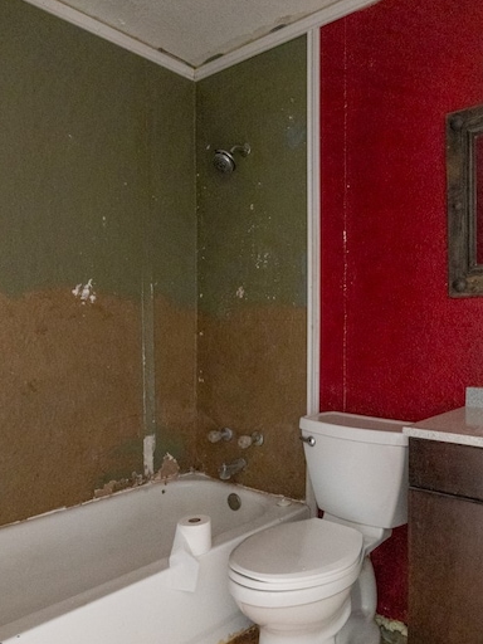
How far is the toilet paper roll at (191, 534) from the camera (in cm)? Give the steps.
Opposite edges: (195, 515), (196, 558)
True span ≈ 13.0 cm
Span in the image = √((196 - 195)² + (558 - 515)²) = 43 px
Focal length ≈ 530 px
Depth = focal length × true span / span in the image = 530 × 13.0 / 43 = 160.2 cm
